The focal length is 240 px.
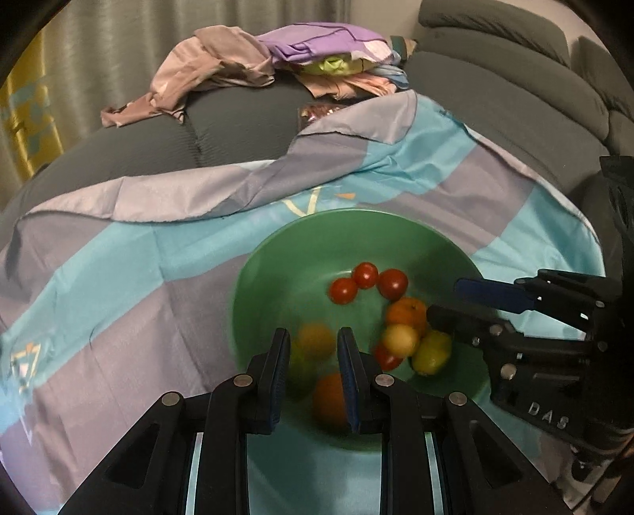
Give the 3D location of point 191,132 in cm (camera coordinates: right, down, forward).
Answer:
(-24.1, -27.1, 37.3)

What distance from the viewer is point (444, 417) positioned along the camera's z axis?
61 mm

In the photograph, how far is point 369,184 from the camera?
413 mm

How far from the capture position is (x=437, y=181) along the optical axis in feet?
1.388

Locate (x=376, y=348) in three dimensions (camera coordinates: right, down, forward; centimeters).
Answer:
(5.4, 6.9, 20.7)

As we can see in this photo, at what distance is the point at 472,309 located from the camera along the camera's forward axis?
0.370 feet

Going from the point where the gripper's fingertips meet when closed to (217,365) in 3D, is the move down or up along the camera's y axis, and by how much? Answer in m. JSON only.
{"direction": "down", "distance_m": 0.046}

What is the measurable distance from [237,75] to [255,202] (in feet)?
0.974

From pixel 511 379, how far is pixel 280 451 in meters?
0.170

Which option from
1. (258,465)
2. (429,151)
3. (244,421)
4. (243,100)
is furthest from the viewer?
(429,151)

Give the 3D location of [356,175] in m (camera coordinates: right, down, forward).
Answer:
(0.076, -0.181, 0.431)

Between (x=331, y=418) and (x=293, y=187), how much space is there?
0.321 meters

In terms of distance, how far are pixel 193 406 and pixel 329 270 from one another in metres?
0.205

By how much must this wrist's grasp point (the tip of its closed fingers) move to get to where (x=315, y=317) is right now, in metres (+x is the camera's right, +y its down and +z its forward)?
(0.000, 0.010, 0.108)

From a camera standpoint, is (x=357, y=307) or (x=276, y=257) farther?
(x=357, y=307)

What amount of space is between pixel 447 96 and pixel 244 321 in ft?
2.178

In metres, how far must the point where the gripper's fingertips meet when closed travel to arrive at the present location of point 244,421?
0.071

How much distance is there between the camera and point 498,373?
7.3 centimetres

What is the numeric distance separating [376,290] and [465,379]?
5.36 inches

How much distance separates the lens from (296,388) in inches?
7.12

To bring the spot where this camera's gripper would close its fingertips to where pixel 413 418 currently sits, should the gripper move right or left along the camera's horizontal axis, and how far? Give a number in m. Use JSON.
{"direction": "right", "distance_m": 0.029}

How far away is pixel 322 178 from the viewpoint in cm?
39.0

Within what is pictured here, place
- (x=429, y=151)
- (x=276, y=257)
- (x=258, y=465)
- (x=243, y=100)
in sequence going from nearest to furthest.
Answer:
(x=258, y=465)
(x=276, y=257)
(x=243, y=100)
(x=429, y=151)

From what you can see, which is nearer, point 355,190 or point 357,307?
point 357,307

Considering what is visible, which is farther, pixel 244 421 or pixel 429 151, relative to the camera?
pixel 429 151

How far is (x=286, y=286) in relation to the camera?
0.778 feet

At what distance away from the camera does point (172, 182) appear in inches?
13.08
